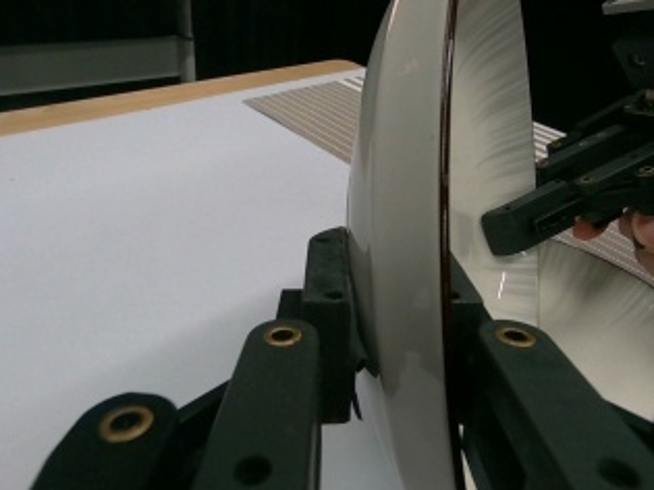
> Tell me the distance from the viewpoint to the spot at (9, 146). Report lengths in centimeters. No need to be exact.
Approximately 36 cm
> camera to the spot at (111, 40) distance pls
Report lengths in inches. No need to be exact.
Approximately 60 in
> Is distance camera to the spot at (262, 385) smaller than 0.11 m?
Yes
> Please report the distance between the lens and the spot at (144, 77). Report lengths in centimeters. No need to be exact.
Approximately 164 cm
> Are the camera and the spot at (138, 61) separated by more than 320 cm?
No
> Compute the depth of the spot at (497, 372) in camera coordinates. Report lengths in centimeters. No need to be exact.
Approximately 7 cm
